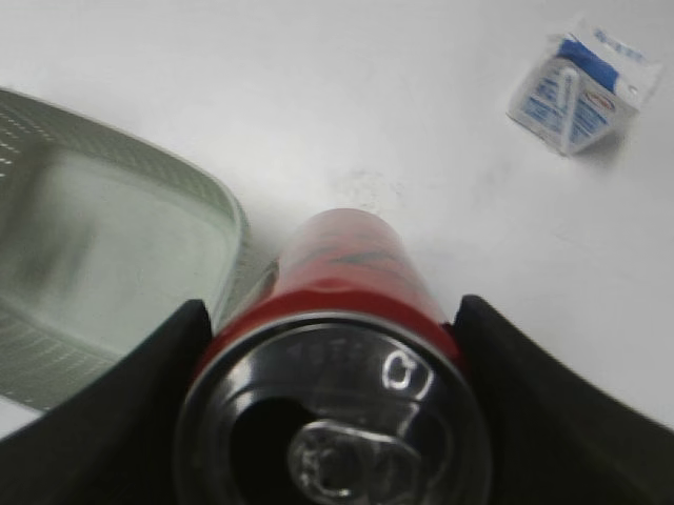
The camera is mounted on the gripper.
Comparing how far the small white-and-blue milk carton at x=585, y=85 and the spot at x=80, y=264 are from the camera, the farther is the spot at x=80, y=264.
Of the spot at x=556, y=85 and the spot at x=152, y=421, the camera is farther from the spot at x=556, y=85.
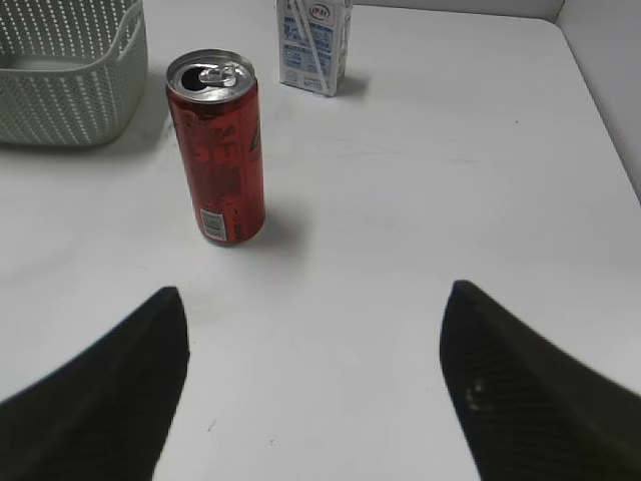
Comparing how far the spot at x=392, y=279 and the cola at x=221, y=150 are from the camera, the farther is the spot at x=392, y=279.
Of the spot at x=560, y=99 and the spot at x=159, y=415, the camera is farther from the spot at x=560, y=99.
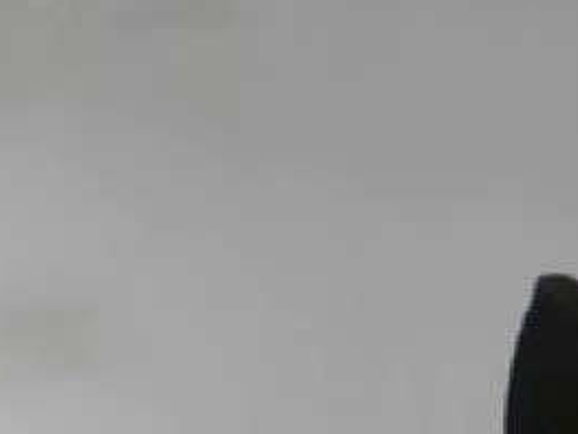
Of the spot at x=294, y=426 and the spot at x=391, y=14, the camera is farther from the spot at x=391, y=14.
